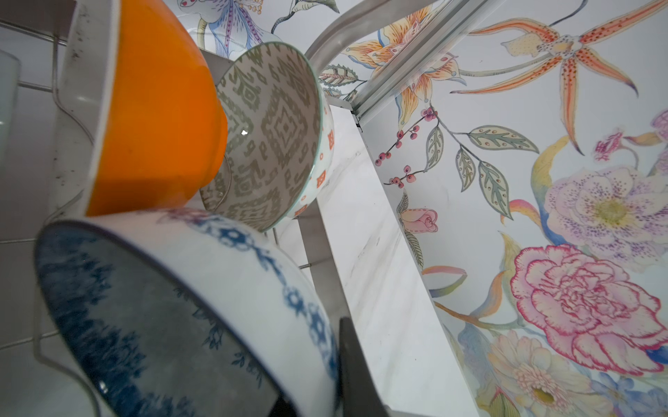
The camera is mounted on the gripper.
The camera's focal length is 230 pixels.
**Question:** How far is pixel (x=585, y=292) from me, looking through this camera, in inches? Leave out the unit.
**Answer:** 11.9

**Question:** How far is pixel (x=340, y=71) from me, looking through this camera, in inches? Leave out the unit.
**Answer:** 16.6

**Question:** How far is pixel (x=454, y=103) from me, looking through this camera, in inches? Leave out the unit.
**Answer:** 15.5

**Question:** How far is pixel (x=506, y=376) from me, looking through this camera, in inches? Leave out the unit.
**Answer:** 14.5

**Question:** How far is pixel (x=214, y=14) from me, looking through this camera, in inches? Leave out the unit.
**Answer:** 10.7

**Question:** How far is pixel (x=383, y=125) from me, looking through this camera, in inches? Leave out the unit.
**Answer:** 19.3

